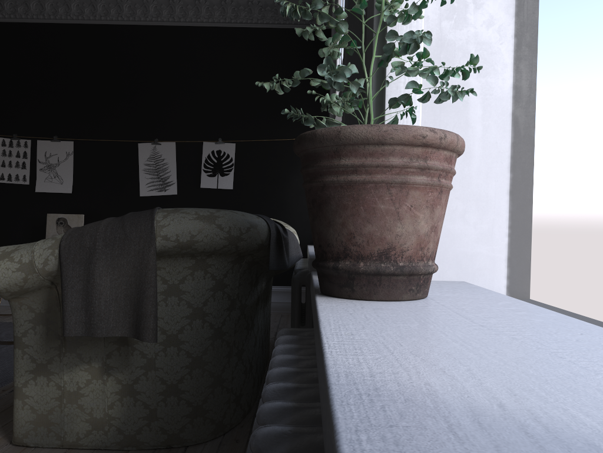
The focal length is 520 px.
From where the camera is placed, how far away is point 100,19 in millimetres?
6447

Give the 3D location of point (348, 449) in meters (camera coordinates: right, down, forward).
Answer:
(0.03, 0.14, 0.34)

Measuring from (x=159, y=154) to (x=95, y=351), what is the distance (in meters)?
4.45

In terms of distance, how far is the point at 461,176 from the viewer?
152 centimetres

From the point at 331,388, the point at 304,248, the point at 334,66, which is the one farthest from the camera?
the point at 304,248

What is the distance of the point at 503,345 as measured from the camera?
66cm

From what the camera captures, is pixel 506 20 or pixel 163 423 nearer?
pixel 506 20

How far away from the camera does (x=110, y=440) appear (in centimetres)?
242

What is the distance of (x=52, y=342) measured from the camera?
2.41 m

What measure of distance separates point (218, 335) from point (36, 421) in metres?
0.91

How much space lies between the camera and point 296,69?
647 cm

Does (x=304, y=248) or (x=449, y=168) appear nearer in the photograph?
(x=449, y=168)

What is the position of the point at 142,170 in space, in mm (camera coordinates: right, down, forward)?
(-1976, -823, 6501)

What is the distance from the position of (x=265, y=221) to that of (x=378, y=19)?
1301 millimetres

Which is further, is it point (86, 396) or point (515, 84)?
point (86, 396)

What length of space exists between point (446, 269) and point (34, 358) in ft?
6.37

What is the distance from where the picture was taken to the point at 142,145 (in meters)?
6.50

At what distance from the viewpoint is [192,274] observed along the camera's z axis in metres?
2.45

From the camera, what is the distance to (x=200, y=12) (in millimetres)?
6402

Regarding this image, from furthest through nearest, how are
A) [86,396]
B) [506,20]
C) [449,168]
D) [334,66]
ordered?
[86,396]
[506,20]
[449,168]
[334,66]

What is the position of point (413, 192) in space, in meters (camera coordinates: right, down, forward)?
(0.22, -0.09, 1.02)

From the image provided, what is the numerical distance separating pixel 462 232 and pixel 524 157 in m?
0.28

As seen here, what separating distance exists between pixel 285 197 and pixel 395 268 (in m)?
5.51
